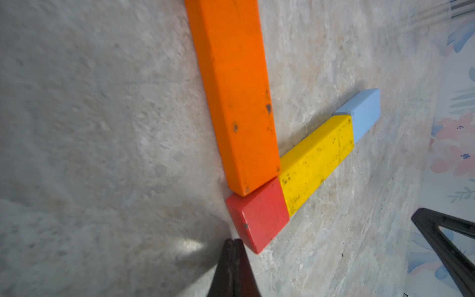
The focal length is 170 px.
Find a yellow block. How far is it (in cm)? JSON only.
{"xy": [312, 160], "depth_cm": 11.0}
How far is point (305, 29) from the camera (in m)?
0.11
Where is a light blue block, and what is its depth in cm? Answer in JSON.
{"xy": [362, 107], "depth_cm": 14.3}
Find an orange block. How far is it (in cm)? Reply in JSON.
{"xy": [225, 22], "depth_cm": 6.6}
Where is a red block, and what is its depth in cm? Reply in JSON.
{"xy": [258, 211], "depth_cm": 8.7}
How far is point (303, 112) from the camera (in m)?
0.12
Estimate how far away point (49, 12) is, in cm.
5.0
